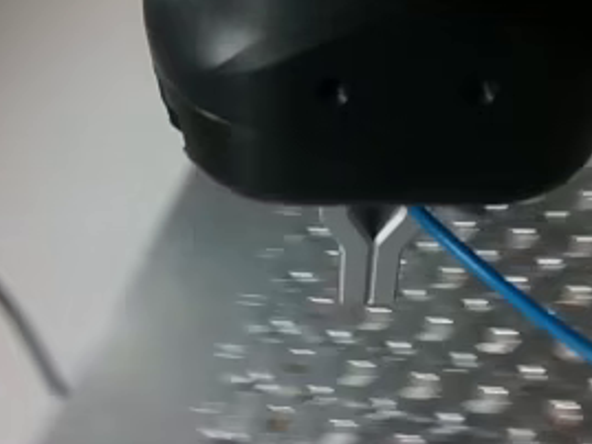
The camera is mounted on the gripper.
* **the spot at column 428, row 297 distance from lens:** 22.0 centimetres
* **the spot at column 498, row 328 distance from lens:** 20.8 centimetres
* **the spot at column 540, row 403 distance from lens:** 19.1 centimetres
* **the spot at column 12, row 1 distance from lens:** 38.4 centimetres
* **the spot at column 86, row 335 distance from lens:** 23.5 centimetres
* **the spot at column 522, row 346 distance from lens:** 20.3 centimetres
